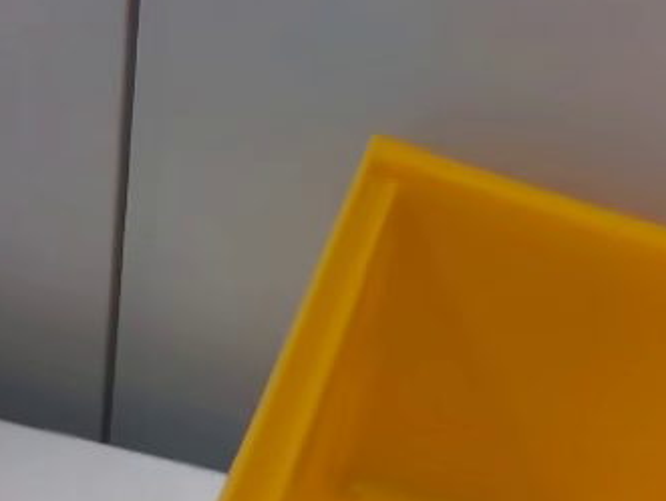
How far would I have to move to get from the point at [300, 393] to the point at [288, 73] in a straight line? (Unit: inches) Round it. Number only.

4

The point at [288, 73] nearer to the lens than the point at [300, 393]? Write 1 for yes and 0 for no.

0

Which one is less deep in the scene, the point at [288, 49] or the point at [73, 276]?

point at [288, 49]

Checking: how far is the point at [29, 23] from my camera right now? (Unit: inches) Round it. Number only.

12

